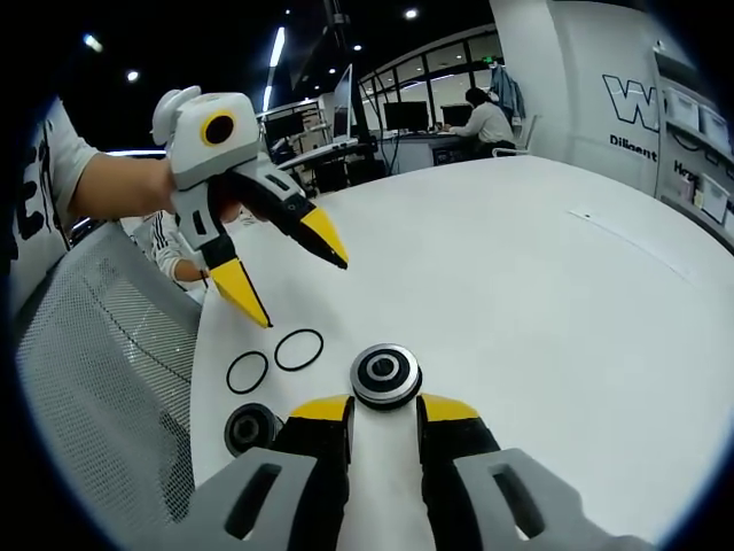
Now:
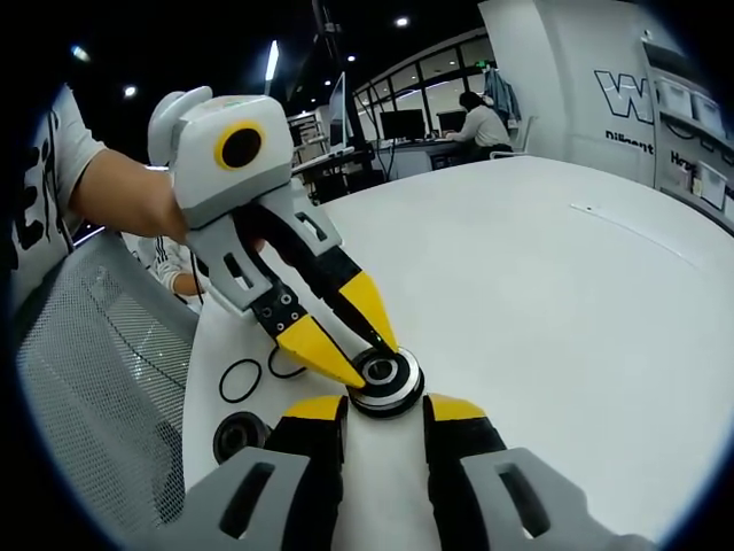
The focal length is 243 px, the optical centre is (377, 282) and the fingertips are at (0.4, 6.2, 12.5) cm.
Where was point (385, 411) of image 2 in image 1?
[387, 404]
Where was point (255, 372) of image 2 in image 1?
[261, 364]
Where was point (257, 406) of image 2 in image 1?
[266, 398]
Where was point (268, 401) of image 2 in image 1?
[277, 392]
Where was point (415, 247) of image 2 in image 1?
[415, 245]
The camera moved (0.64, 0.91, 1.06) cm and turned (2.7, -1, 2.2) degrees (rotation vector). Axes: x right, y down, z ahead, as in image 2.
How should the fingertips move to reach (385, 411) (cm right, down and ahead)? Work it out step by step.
In image 1: (387, 404)
Lens distortion: small
With the camera's turn undone = (387, 404) rotated by (-2.7, 1, -2.2) degrees = (397, 418)
Parallax in x = 397 - 385 = 12 px
Pixels from centre = 397 - 377 = 20 px
Depth = (focal length * move right - pixels from centre * move ahead) / parallax = (243 * 0.64 - 20 * 1.06) / 12 = (155.52 - 21.2) / 12 = 134.32 / 12 = 11.2 cm
Right of the camera ~ 0.4 cm
Down from the camera ~ 6.6 cm
From the fingertips = (right, down, depth) - fingertips = (0.4, 6.6, 11.2) - (0.4, 6.2, 12.5) = (0.0, 0.4, -1.3) cm
Between the fingers? yes
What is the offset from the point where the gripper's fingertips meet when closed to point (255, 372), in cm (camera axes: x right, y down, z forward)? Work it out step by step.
In image 1: (261, 364)
Lens distortion: too large to triangulate
Depth by eye ~ 16.3 cm
Right of the camera ~ -9.6 cm
Down from the camera ~ 7.1 cm
From the fingertips = (right, down, depth) - fingertips = (-9.6, 7.1, 16.3) - (0.4, 6.2, 12.5) = (-10.0, 0.9, 3.8) cm
Between the fingers? no
